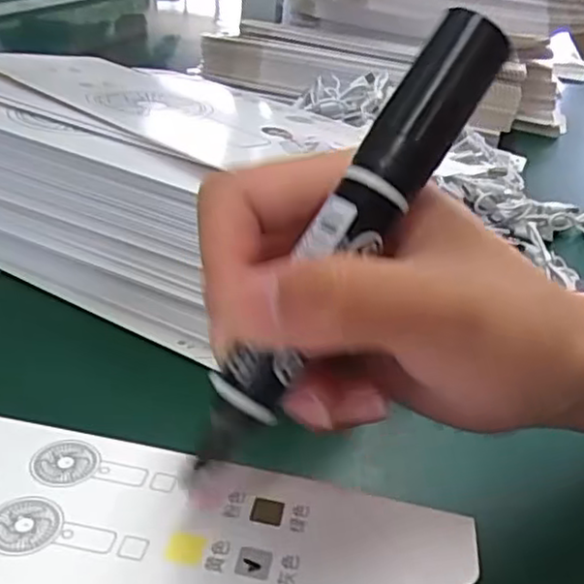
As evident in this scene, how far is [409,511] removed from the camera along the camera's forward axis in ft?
0.610

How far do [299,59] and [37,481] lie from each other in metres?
0.490

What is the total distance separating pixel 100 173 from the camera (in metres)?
0.315

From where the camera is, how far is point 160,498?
179mm

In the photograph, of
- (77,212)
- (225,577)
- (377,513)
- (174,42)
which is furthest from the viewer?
(174,42)

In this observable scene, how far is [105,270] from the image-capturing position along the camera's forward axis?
332 millimetres

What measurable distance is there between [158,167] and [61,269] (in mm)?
77

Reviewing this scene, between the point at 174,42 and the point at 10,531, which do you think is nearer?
the point at 10,531

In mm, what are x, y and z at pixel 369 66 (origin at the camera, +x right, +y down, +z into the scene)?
(66, -194, 586)

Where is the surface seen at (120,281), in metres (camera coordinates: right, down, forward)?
(-0.080, -0.005, 0.331)

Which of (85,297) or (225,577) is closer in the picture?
(225,577)

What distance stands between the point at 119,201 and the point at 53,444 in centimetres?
15.1

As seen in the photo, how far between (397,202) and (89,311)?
0.219 m

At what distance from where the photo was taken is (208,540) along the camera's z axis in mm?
170

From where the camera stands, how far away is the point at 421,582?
16.8 cm

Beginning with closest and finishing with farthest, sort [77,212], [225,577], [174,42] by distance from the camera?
[225,577], [77,212], [174,42]

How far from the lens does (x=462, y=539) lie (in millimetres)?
181

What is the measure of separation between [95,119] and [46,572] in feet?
0.795

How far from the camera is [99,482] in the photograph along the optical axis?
18.1 centimetres

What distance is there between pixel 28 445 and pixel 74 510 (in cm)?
2.7

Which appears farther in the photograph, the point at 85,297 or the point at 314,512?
the point at 85,297

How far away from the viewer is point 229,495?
182mm

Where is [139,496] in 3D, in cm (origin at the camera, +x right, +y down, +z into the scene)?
(-3.8, 5.1, 17.9)
